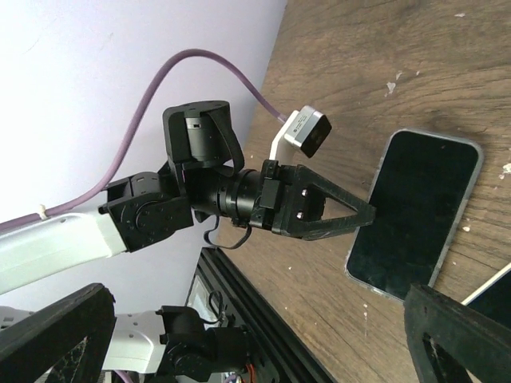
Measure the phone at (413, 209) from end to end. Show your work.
True size ≈ 15.5 cm
Edge pixels: (380, 294), (442, 135)
Size in the image = √((442 − 380)² + (294 − 135)²) = 171 px
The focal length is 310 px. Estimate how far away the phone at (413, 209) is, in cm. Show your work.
Distance = focal length × true size ÷ size in the image = 310 × 15.5 ÷ 171 = 28.1 cm
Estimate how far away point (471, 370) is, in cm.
6.7
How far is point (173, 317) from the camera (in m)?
0.429
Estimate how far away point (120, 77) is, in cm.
60.2
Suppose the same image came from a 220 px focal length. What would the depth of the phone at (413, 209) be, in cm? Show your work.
Distance = focal length × true size ÷ size in the image = 220 × 15.5 ÷ 171 = 19.9 cm
